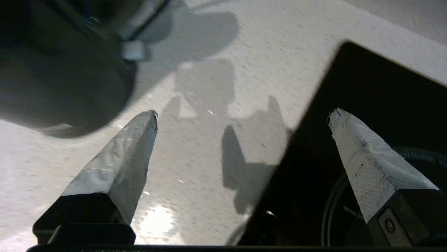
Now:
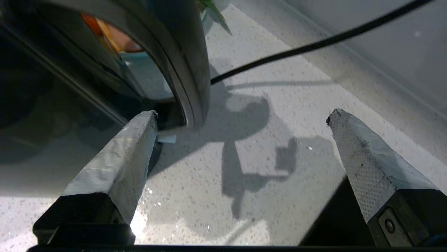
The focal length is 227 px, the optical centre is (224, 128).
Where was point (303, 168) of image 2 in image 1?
[283, 74]
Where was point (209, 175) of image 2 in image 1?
[190, 98]
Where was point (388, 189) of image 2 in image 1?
on the gripper
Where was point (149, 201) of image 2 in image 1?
hidden
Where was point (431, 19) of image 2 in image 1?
out of view
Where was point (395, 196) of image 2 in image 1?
on the gripper
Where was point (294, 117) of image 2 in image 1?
[266, 29]
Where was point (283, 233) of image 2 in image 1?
[271, 137]
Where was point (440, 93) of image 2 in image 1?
out of view
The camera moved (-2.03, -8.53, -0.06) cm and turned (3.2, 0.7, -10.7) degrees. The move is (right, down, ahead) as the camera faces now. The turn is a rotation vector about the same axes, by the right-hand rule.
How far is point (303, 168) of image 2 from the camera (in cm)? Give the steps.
In image 1: (283, 74)
Lens distortion: small
Without the rotation = (283, 74) rotated by (-3.2, -0.7, 10.7) degrees = (287, 99)
Parallax in y = 99 - 168 = -69 px
Pixels from centre = 99 - 128 = -29 px
Depth = (focal length * move down - pixels from centre * move ahead) / parallax = (227 * (-8.53) - (-29) * (-0.06)) / (-69) = (-1936.31 - 1.74) / (-69) = -1938.05 / (-69) = 28.1 cm
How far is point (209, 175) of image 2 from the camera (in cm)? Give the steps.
In image 1: (190, 98)
Lens distortion: small
Without the rotation = (190, 98) rotated by (-3.2, -0.7, 10.7) degrees = (192, 105)
Parallax in y = 105 - 175 = -70 px
Pixels from centre = 105 - 128 = -23 px
Depth = (focal length * move down - pixels from centre * move ahead) / parallax = (227 * (-8.53) - (-23) * (-0.06)) / (-70) = (-1936.31 - 1.38) / (-70) = -1937.69 / (-70) = 27.7 cm
